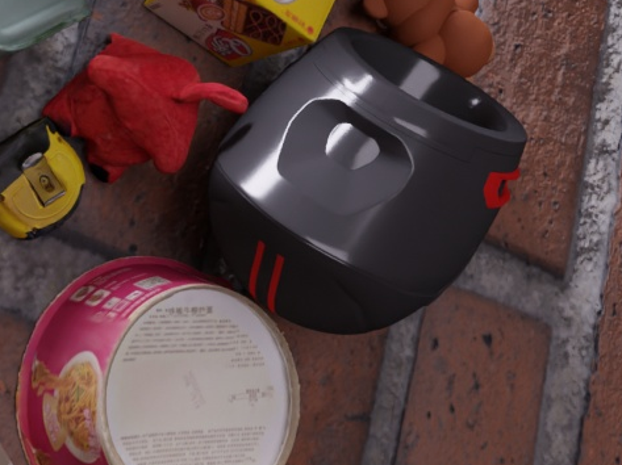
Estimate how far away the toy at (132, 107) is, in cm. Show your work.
Opposite edges: (88, 165), (191, 62)
Real span ≈ 9.0 cm
Apparent span = √((191 − 88)² + (165 − 62)²) = 146 px
Focal length ≈ 1210 px
Depth = focal length × real span / apparent span = 1210 × 9.0 / 146 = 74.6 cm
